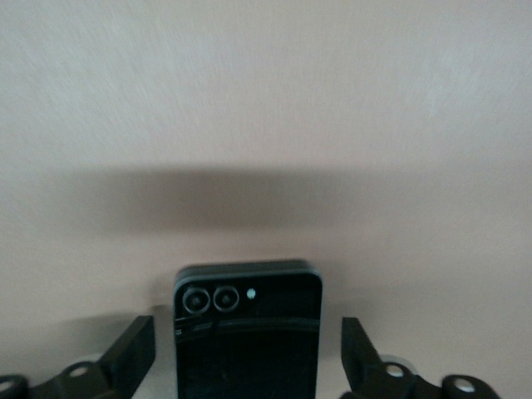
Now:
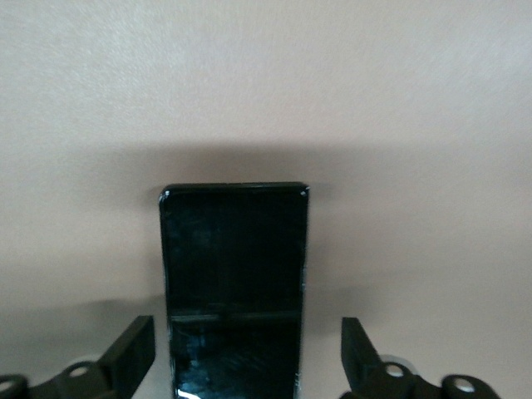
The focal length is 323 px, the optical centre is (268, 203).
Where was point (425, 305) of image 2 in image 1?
[395, 306]
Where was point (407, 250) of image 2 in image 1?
[374, 246]
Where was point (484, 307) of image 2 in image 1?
[457, 309]
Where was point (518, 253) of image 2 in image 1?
[489, 250]
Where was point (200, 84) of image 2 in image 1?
[142, 57]
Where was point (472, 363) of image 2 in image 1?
[448, 370]
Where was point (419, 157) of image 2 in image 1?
[382, 144]
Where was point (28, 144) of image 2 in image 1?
out of view
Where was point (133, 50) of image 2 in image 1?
[64, 15]
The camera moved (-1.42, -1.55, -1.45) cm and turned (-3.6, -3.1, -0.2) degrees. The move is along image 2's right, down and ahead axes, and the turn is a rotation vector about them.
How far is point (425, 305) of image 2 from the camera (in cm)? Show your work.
Same point in image 1: (395, 306)
Lens distortion: small
Corrected for the turn = (395, 306) rotated by (3.6, 3.1, 0.2) degrees = (413, 287)
Shift in y = 287 - 305 = -18 px
Pixels from centre = 287 - 203 = 84 px
Depth = (focal length × move down - pixels from centre × move ahead) / shift = (323 × (-1.55) - 84 × (-1.45)) / (-18) = (-500.65 - (-121.8)) / (-18) = -378.85 / (-18) = 21.0 cm
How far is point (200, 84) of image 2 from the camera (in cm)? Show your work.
Same point in image 1: (142, 57)
Lens distortion: small
Corrected for the turn = (142, 57) rotated by (3.6, 3.1, 0.2) degrees = (159, 35)
Shift in y = 35 - 84 = -49 px
Pixels from centre = 35 - 203 = -168 px
Depth = (focal length × move down - pixels from centre × move ahead) / shift = (323 × (-1.55) - (-168) × (-1.45)) / (-49) = (-500.65 - 243.6) / (-49) = -744.25 / (-49) = 15.2 cm
